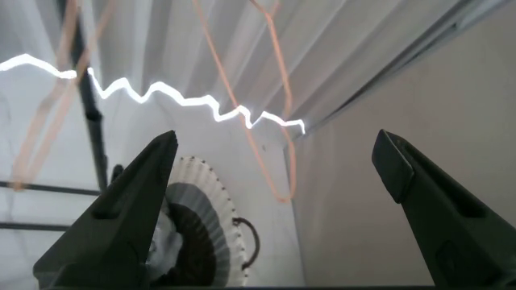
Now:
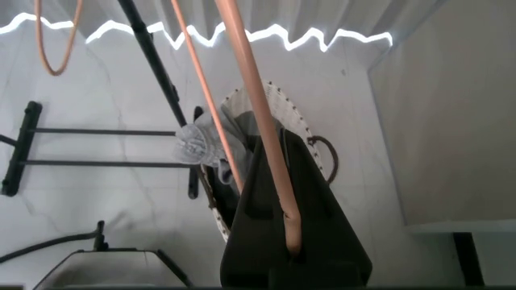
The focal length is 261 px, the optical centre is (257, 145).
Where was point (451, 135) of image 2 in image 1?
[345, 218]
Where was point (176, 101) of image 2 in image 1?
[104, 172]
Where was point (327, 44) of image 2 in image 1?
[252, 123]
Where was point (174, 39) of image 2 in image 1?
[103, 89]
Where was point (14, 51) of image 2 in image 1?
out of view
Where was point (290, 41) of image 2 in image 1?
[220, 113]
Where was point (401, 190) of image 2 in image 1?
[305, 262]
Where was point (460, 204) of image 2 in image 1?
[350, 278]
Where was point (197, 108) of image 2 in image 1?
[117, 166]
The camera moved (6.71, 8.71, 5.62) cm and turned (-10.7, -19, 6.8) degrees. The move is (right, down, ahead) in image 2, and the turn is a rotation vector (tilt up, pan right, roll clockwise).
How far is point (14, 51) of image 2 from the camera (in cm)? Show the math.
Match in image 1: out of view, so can't triangulate
Estimated depth ≈ 121.6 cm
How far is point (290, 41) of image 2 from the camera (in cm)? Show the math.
Match in image 1: (220, 113)
Lens distortion: small
With the camera's turn undone = (220, 113) rotated by (10.7, 19, -6.8) degrees = (301, 61)
Disparity in y = 61 - 41 = 20 px
Pixels from centre = 61 - 145 = -84 px
Depth = (focal length * move down - pixels from centre * move ahead) / disparity = (261 * 8.71 - (-84) * 5.62) / 20 = (2273.31 - (-472.08)) / 20 = 2745.39 / 20 = 137.3 cm
